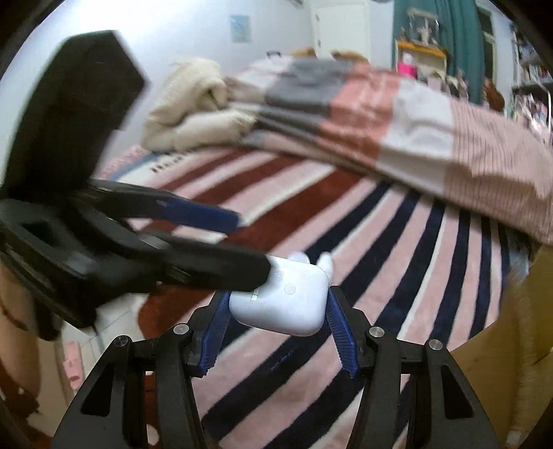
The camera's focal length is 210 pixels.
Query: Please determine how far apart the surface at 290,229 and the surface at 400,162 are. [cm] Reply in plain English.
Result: It comes to 28.3 cm.
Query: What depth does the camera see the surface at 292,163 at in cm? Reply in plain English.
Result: The depth is 48.4 cm.
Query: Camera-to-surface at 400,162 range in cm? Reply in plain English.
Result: That's 37.4 cm.
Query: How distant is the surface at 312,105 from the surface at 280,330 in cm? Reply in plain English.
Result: Just about 52.1 cm.
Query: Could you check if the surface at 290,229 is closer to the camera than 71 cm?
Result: Yep.
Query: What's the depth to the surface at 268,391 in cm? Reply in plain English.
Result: It's about 16.6 cm away.
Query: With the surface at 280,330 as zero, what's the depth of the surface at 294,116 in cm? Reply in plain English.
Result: Estimated 38.5 cm.
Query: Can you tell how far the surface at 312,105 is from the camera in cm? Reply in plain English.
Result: Around 45.3 cm.
